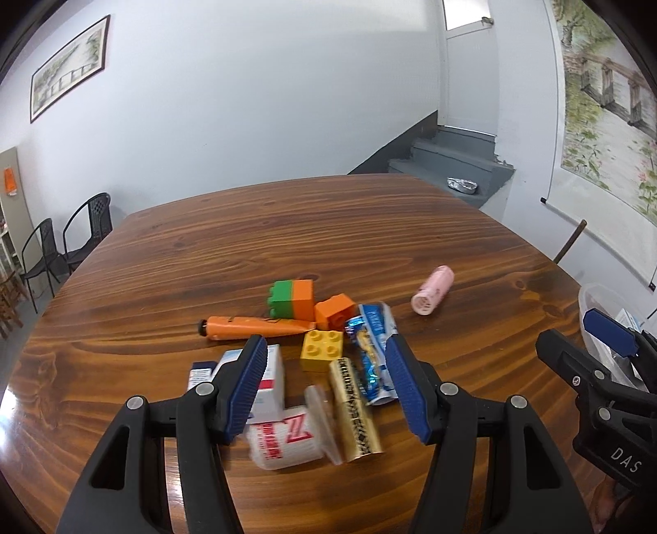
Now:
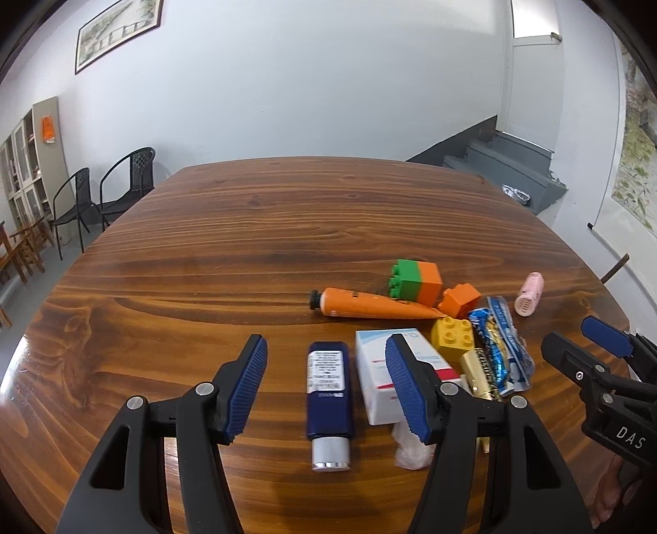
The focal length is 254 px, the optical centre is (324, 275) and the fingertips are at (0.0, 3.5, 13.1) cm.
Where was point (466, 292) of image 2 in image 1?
[337, 303]
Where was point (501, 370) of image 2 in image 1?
[372, 378]
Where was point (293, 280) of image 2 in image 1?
[197, 312]
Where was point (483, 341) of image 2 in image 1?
[355, 350]
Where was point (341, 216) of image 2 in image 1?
[250, 245]
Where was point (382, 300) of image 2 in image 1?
[253, 321]
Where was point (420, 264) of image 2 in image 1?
[295, 283]
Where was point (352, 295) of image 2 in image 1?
[228, 320]
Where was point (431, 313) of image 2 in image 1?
[298, 328]
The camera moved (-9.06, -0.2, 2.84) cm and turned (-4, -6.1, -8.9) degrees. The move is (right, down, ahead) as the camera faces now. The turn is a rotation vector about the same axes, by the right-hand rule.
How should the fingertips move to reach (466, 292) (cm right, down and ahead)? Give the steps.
Same point in image 1: (337, 303)
Lens distortion: too large to triangulate
Depth by eye ≈ 19.5 cm
Right of the camera ≈ 12.3 cm
Down from the camera ≈ 1.4 cm
Offset = (right, down, depth) - fingertips = (12.3, 1.4, 19.5) - (0.0, 3.5, 13.1) = (12.3, -2.1, 6.4) cm
If I closed now, would that point be between the fingertips? no
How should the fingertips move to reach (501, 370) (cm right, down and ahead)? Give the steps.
Same point in image 1: (372, 378)
Lens distortion: too large to triangulate
Depth by eye ≈ 14.8 cm
Right of the camera ≈ 13.5 cm
Down from the camera ≈ 7.2 cm
Offset = (right, down, depth) - fingertips = (13.5, 7.2, 14.8) - (0.0, 3.5, 13.1) = (13.5, 3.7, 1.7) cm
If I closed now, would that point be between the fingertips? no
